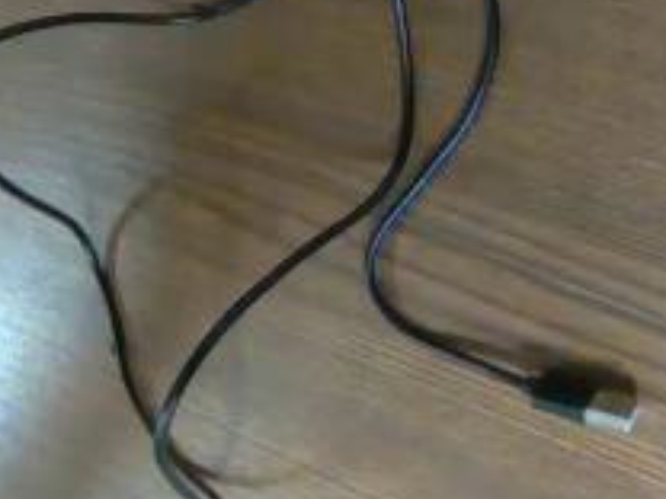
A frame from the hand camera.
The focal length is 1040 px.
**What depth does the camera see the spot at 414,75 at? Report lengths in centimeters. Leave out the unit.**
31.4

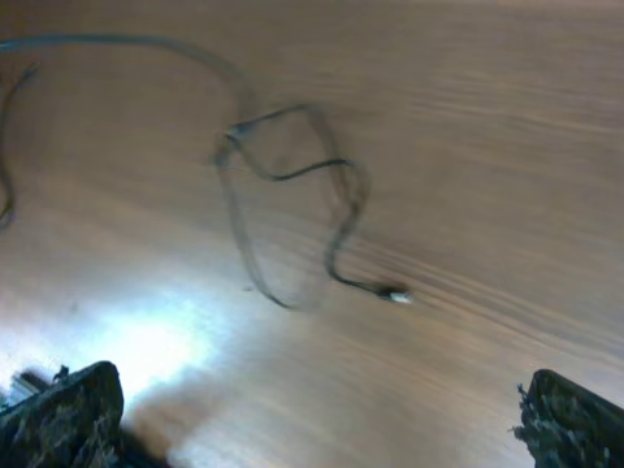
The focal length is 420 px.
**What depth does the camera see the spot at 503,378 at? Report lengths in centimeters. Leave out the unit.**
35.7

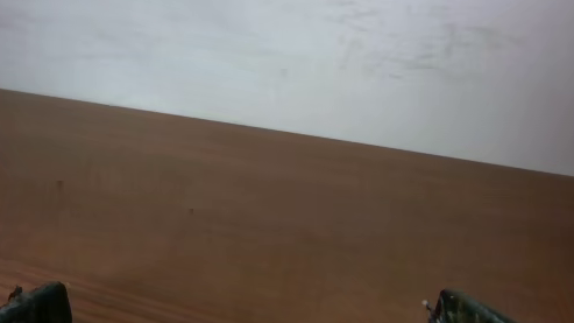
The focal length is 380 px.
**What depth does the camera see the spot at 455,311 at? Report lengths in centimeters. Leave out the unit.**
8.8

